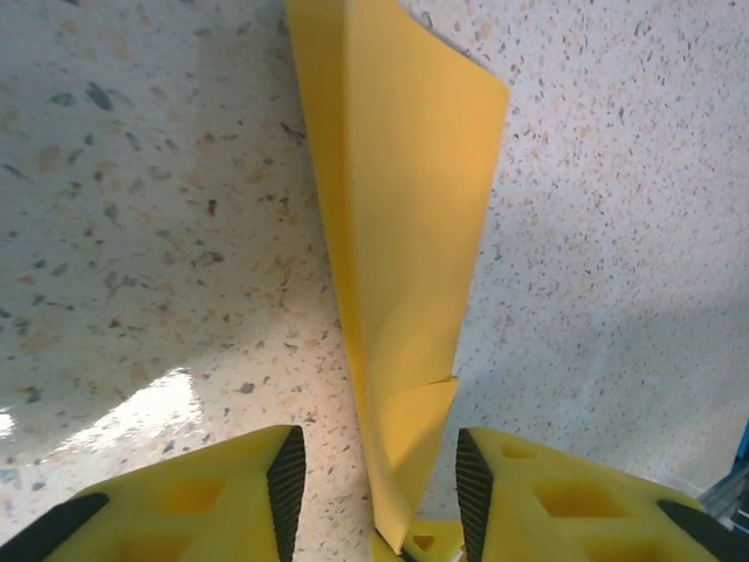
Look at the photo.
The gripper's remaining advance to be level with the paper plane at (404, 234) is 0.057 metres.
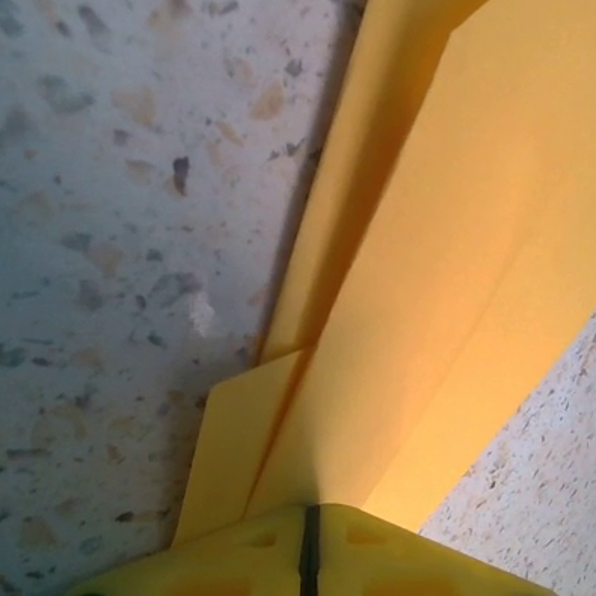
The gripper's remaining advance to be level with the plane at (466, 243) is 0.020 metres.
